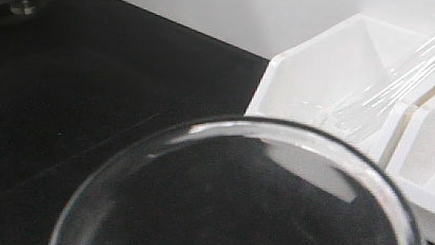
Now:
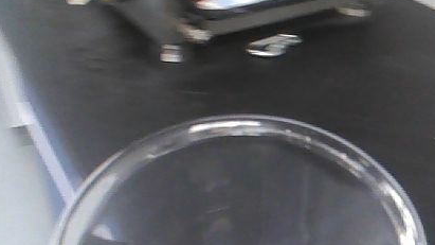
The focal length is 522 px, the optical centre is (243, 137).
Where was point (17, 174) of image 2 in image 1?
out of view
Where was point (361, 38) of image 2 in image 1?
[19, 37]
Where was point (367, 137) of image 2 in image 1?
out of view
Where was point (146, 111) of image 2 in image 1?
out of view
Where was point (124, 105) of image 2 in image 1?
out of view
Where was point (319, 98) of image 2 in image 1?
out of view
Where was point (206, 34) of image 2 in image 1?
out of view
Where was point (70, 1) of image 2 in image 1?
out of view
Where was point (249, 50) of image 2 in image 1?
out of view
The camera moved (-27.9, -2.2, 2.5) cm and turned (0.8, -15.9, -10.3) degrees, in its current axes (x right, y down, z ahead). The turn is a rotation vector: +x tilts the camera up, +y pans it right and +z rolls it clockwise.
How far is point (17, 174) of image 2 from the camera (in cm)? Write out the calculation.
In image 1: out of view, so can't triangulate
Estimated depth ≈ 174.2 cm
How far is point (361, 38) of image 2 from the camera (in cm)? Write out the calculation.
In image 1: (19, 37)
Lens distortion: small
Without the rotation = (19, 37) rotated by (-0.8, 15.9, 10.3) degrees = (194, 28)
Parallax in x = 194 − 361 = -167 px
Pixels from centre = 194 − 243 = -49 px
Depth = (focal length × move right − pixels from centre × move ahead) ÷ parallax = (522 × (-27.9) − (-49) × 2.5) ÷ (-167) = (-14563.8 − (-122.5)) ÷ (-167) = -14441.3 ÷ (-167) = 86.5 cm
